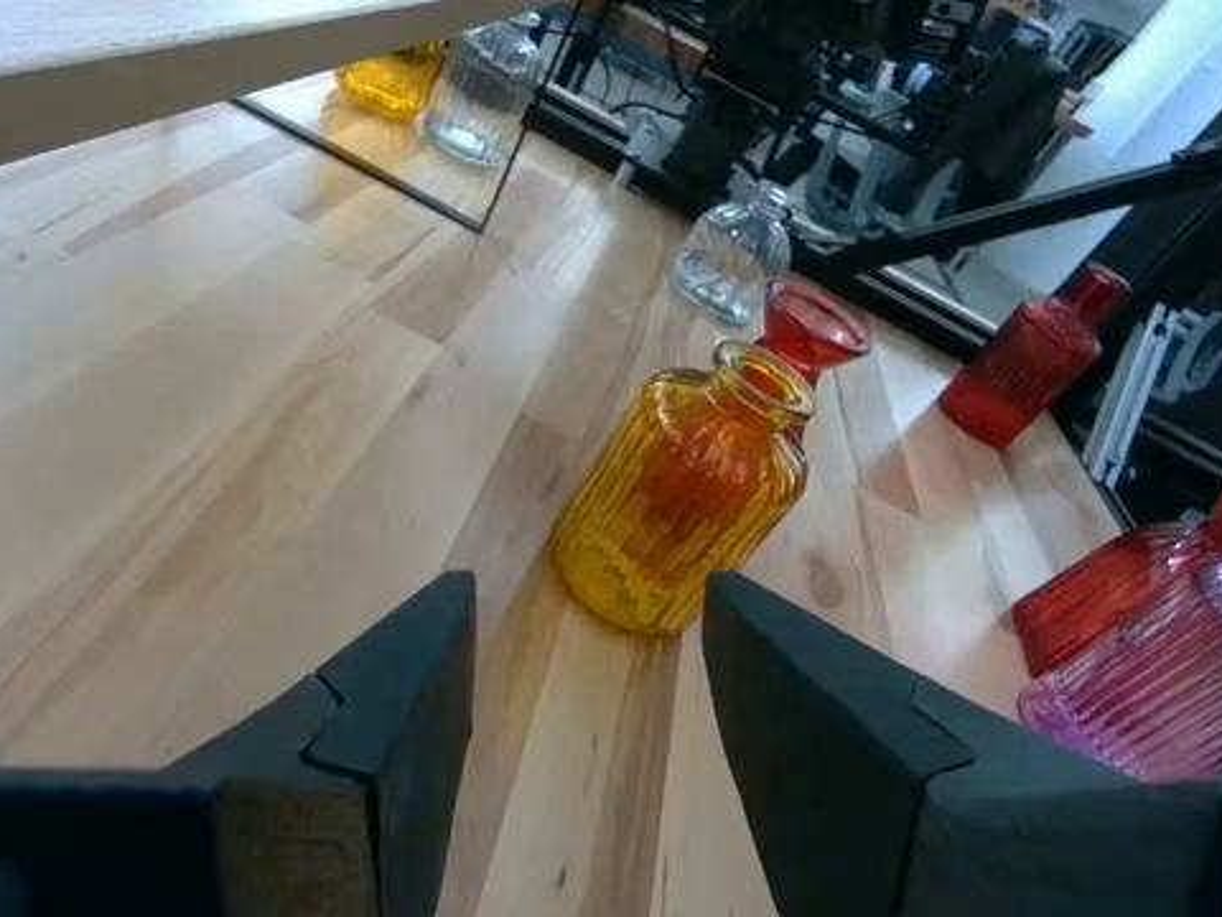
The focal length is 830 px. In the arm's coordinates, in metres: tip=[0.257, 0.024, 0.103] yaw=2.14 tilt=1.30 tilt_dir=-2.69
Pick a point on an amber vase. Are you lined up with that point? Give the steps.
Amber vase: at (693, 485)
Where the gripper would land if lowered straight down: below the picture
Gap right in the picture ≈ 0.064 m
Gap up in the picture ≈ 0.119 m
Picture right, in the arm's axes = (cos(yaw), sin(yaw)) = (cos(2.14), sin(2.14)) = (-0.539, 0.842)
Picture up, in the arm's axes = (-sin(yaw), cos(yaw)) = (-0.842, -0.539)
Move = gap right · picture right + gap up · picture up = 0.064 · (-0.539, 0.842) + 0.119 · (-0.842, -0.539) = (-0.135, -0.010) m
Target = tip + move = (0.257, 0.024) + (-0.135, -0.010) = (0.122, 0.014) m
Distance to move = √((-0.135)² + (-0.010)²) = 0.135 m
Lined up (within 0.02 m)? 0.135 ≥ 0.02, so no
